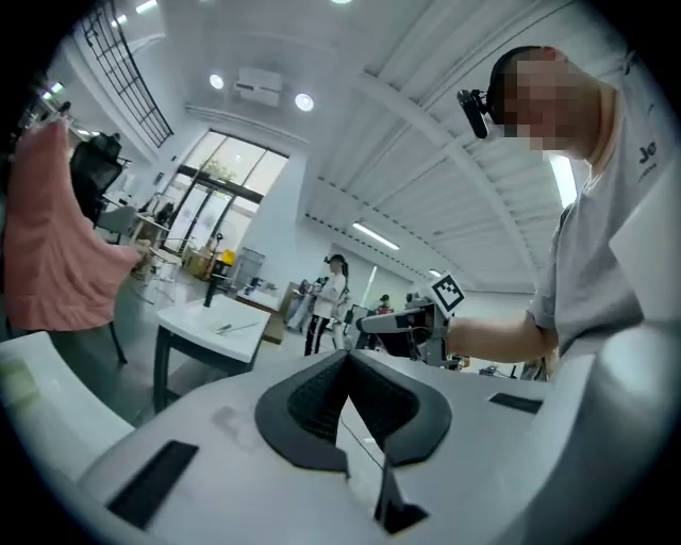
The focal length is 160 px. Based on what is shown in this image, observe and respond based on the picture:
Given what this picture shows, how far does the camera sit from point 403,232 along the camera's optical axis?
11.190 feet

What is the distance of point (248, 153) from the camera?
14.054 ft

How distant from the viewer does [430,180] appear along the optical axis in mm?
1870

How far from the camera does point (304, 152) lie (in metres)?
4.495

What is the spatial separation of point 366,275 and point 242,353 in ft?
16.660

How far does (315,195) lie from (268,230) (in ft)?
5.932

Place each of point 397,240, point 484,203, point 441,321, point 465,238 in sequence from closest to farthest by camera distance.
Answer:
point 441,321, point 484,203, point 465,238, point 397,240

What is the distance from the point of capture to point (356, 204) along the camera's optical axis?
3.014 m

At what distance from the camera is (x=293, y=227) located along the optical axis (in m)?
4.501

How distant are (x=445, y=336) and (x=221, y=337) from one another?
0.739 metres

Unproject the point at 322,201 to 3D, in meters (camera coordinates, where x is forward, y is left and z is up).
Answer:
(3.515, 0.506, 1.581)

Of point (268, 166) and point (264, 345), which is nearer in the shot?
point (264, 345)

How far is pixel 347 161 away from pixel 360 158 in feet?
0.743

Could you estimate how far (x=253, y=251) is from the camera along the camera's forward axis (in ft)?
12.816

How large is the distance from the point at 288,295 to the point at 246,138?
5702 mm

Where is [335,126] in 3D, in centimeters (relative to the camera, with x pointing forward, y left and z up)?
(144.1, 10.4, 161.6)

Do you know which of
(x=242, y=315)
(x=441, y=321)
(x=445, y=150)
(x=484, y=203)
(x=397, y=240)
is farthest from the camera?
(x=397, y=240)

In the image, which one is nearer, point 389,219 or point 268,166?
point 389,219

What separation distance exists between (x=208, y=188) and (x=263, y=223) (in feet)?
7.802

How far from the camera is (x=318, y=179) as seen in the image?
2703 millimetres

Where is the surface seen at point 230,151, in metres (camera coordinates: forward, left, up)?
(4.043, 3.909, 4.055)

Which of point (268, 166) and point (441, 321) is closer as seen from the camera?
point (441, 321)

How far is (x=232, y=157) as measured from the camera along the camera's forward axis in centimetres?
408.1
